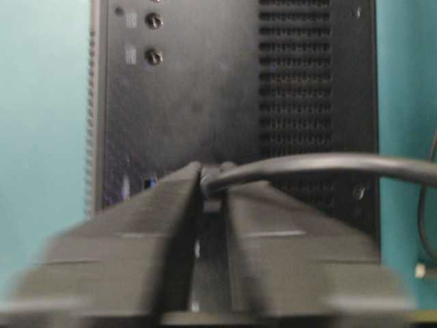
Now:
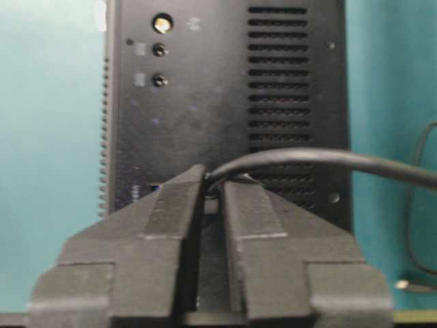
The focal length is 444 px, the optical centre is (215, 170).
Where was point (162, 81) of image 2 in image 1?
[157, 58]
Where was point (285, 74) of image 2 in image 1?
[302, 49]
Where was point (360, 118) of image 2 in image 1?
[382, 95]
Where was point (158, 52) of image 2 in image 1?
[153, 23]
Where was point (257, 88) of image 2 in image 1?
[269, 65]
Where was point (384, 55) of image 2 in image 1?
[409, 24]
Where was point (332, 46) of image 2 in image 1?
[358, 13]
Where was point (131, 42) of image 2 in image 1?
[120, 12]
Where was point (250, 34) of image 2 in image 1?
[260, 1]
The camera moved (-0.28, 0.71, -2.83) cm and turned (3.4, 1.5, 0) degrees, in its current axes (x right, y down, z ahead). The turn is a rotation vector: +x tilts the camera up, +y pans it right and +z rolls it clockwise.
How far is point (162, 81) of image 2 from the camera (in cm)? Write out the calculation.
In image 1: (157, 58)
Lens distortion: small
Corrected for the turn = (157, 58) rotated by (-3.4, -1.5, 0) degrees = (146, 85)
Disparity in x = 146 − 162 = -16 px
Pixels from centre = 146 − 215 = -69 px
Depth = (focal length × move right − pixels from centre × move ahead) ÷ disparity = (444 × (-0.28) − (-69) × (-2.83)) ÷ (-16) = (-124.32 − 195.27) ÷ (-16) = -319.59 ÷ (-16) = 20.0 cm
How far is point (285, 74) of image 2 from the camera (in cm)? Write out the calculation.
In image 1: (302, 49)
Lens distortion: small
Corrected for the turn = (302, 49) rotated by (-3.4, -1.5, 0) degrees = (289, 77)
Disparity in x = 289 − 285 = 4 px, too small to triangulate
Depth by eye ≈ 20.8 cm
